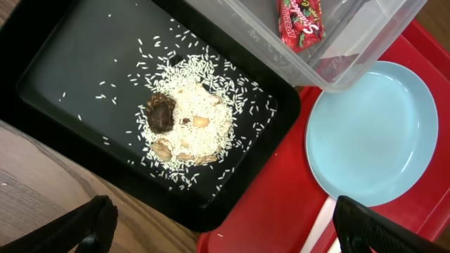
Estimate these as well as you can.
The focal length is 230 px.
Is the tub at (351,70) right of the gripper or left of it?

Right.

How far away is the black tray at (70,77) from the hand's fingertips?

23.6 cm.

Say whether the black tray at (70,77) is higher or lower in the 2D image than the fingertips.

Higher.

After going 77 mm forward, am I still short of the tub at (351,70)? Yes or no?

Yes.

